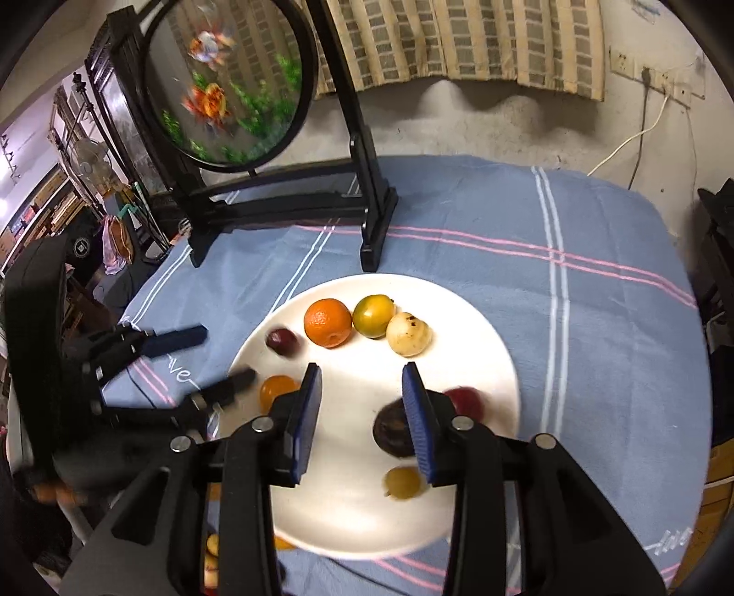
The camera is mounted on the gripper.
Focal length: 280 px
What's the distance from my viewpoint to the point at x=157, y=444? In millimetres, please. I'd estimate 89 millimetres.
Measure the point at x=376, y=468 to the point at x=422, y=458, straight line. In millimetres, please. Just about 152 millimetres.
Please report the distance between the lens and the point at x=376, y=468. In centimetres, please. The point at x=376, y=468 sits about 19.5 centimetres away.
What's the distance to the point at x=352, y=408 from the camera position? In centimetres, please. Depth: 23.3 centimetres.
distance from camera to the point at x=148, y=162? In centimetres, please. Looks like 110.3 centimetres.
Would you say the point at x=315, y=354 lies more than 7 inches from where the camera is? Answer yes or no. Yes.
